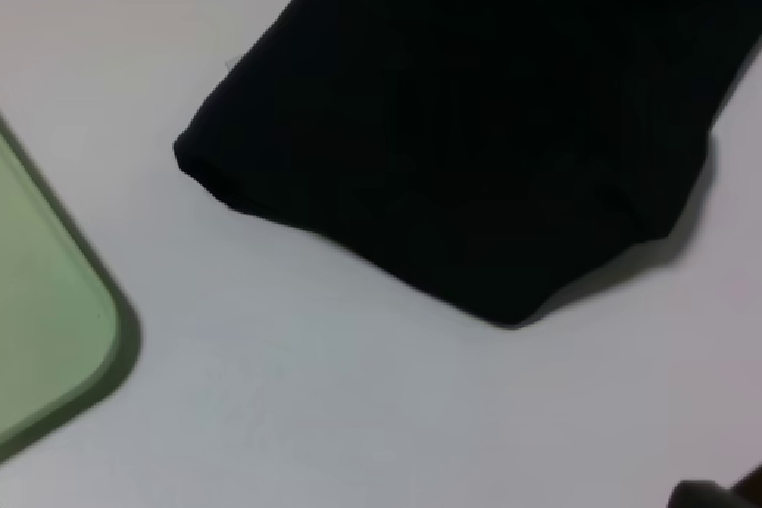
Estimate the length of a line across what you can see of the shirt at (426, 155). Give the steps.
True span ≈ 23.3 cm
Opposite edges: (175, 155), (705, 155)
Span in pixels = 705 - 175 = 530 px
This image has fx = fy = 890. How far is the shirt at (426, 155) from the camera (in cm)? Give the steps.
Depth = focal length * true span / span in pixels = 890 * 23.3 / 530 = 39.1 cm
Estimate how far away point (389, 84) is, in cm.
37.2
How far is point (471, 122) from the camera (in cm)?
37.8
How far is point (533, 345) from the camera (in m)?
0.378
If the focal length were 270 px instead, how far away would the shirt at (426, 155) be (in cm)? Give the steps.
Depth = focal length * true span / span in pixels = 270 * 23.3 / 530 = 11.9 cm
